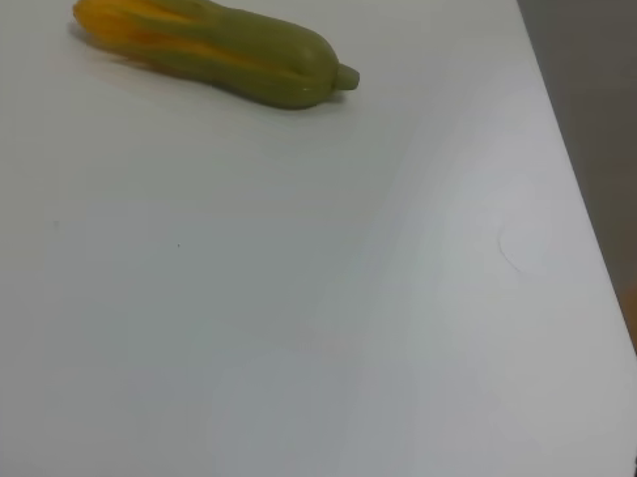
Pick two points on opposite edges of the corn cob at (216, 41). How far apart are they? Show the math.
Actual size ≈ 5.0 cm
Opposite edges: (203, 82), (227, 8)
Apparent size = sqrt((227 - 203)^2 + (82 - 8)^2) = 78 px
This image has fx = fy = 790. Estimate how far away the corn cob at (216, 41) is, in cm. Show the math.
Depth = focal length * actual size / apparent size = 790 * 5.0 / 78 = 50.6 cm
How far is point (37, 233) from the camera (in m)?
0.45
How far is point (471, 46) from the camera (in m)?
0.57
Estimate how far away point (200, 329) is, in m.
0.41
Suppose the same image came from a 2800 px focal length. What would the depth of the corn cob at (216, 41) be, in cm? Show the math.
Depth = focal length * actual size / apparent size = 2800 * 5.0 / 78 = 179.5 cm
